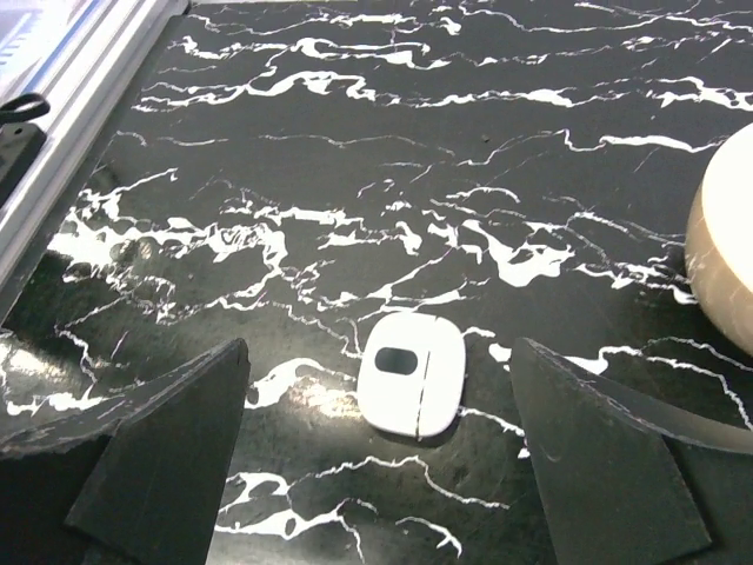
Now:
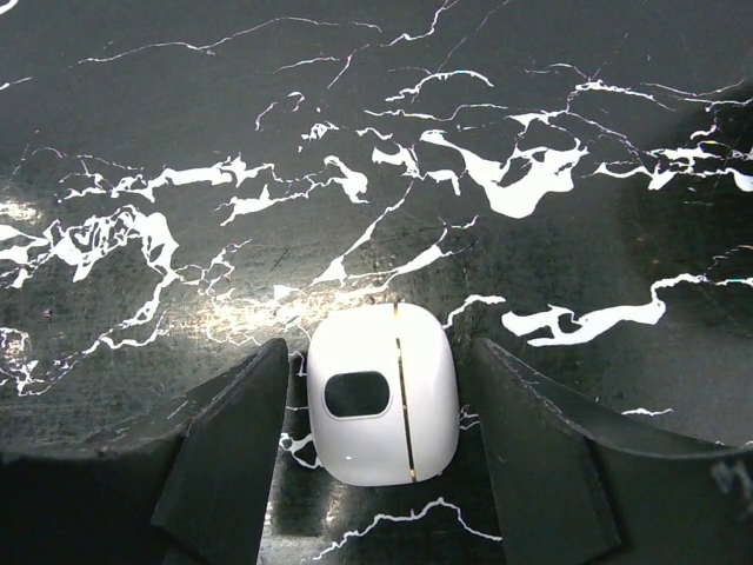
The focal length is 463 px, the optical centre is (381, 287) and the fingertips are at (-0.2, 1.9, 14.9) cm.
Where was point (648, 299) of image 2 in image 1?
[596, 357]
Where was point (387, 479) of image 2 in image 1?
[397, 424]
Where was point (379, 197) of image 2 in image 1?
[426, 253]
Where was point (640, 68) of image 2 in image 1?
[622, 211]
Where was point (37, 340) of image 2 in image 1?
[179, 291]
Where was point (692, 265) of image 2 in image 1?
[632, 342]
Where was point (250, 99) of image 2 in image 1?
[359, 178]
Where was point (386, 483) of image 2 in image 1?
[393, 429]
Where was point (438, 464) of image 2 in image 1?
[435, 426]
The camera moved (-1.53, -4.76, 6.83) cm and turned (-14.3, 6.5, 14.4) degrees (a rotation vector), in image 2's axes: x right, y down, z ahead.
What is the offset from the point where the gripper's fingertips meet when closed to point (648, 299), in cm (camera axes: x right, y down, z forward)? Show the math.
In image 1: (596, 357)
Lens distortion: small
With the camera's turn undone = (596, 357) rotated by (14.3, -6.5, -14.4) degrees = (533, 194)
Parallax in x = 533 - 648 = -115 px
Pixels from centre = 533 - 381 = 152 px
Depth = (focal length * move right - pixels from centre * move ahead) / parallax = (463 * (-1.53) - 152 * 6.83) / (-115) = (-708.39 - 1038.16) / (-115) = -1746.55 / (-115) = 15.2 cm
Right of the camera = (x - centre x) * depth / focal length = (648 - 381) * 15.2 / 463 = 8.8 cm
Down from the camera = (y - centre y) * depth / focal length = (299 - 287) * 15.2 / 463 = 0.4 cm
Offset = (right, down, depth) - fingertips = (8.8, 0.4, 15.2) - (-0.2, 1.9, 14.9) = (9.0, -1.5, 0.3) cm
Between the fingers? no
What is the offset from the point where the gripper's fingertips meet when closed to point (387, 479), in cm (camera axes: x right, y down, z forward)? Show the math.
In image 1: (397, 424)
Lens distortion: small
With the camera's turn undone = (397, 424) rotated by (14.3, -6.5, -14.4) degrees = (363, 304)
Parallax in y = 304 - 479 = -175 px
Pixels from centre = 304 - 287 = 17 px
Depth = (focal length * move down - pixels from centre * move ahead) / parallax = (463 * (-4.76) - 17 * 6.83) / (-175) = (-2203.88 - 116.11) / (-175) = -2319.99 / (-175) = 13.3 cm
Right of the camera = (x - centre x) * depth / focal length = (387 - 381) * 13.3 / 463 = 0.2 cm
Down from the camera = (y - centre y) * depth / focal length = (479 - 287) * 13.3 / 463 = 5.5 cm
Offset = (right, down, depth) - fingertips = (0.2, 5.5, 13.3) - (-0.2, 1.9, 14.9) = (0.4, 3.6, -1.6) cm
Between the fingers? maybe
